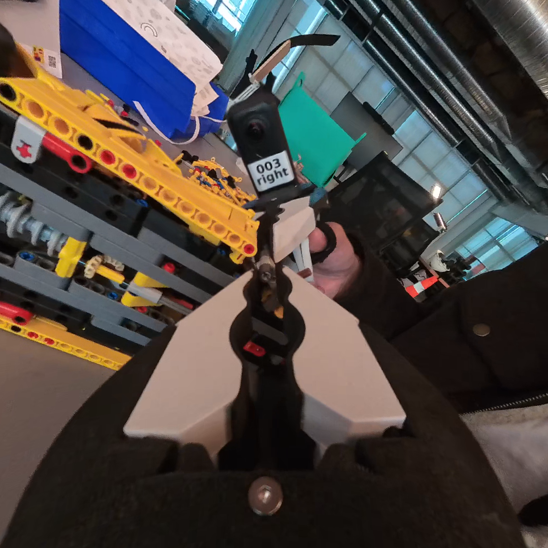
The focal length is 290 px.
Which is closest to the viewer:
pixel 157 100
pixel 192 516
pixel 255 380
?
pixel 192 516

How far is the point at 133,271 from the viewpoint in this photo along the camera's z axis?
0.148 m

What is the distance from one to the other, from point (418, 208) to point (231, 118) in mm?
1200

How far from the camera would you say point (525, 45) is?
9.462 ft

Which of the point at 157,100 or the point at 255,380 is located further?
the point at 157,100

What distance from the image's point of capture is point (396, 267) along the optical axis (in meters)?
3.756

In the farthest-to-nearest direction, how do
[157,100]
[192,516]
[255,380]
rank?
1. [157,100]
2. [255,380]
3. [192,516]

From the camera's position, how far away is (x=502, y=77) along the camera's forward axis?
4.375 metres

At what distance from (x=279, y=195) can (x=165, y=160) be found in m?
0.137

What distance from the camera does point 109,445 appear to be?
5.8 cm

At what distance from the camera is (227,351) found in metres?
0.083

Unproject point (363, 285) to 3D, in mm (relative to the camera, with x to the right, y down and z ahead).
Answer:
(105, 15, 335)

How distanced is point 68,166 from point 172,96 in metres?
0.473

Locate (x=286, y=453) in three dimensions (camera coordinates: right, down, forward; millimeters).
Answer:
(9, 122, 183)

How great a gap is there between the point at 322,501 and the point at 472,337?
1.107ft

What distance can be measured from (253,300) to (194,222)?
0.043 m

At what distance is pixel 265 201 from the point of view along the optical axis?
0.880 feet

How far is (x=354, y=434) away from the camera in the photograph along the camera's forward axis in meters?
0.061

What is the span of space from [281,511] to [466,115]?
22.181 ft

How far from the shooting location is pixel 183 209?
126mm

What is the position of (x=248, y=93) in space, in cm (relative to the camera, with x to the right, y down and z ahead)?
(-12.6, -89.0, 150.4)

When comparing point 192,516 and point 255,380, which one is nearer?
point 192,516
